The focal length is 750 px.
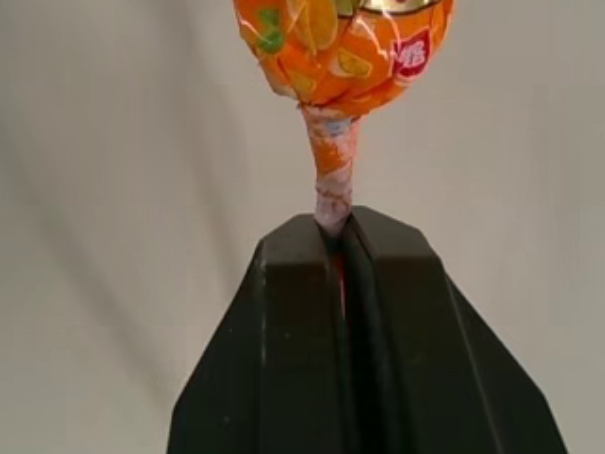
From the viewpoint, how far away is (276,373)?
6.6 cm

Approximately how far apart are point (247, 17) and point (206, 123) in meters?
0.05

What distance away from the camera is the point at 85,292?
5.33 inches

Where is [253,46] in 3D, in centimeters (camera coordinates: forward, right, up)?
(8.8, -0.6, 2.2)

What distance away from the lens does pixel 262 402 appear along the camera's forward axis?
6.4 centimetres

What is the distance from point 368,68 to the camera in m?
0.09

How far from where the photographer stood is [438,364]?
0.07 meters

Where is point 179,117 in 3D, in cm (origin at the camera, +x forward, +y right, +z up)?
(13.9, -2.3, 2.1)

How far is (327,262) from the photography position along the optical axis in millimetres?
83

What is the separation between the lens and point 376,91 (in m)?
0.09

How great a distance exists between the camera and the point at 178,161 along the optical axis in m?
0.14

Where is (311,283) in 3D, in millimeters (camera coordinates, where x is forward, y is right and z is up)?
(78, 1, -6)

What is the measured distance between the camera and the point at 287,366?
0.218 ft

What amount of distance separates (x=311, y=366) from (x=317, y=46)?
3.7 cm
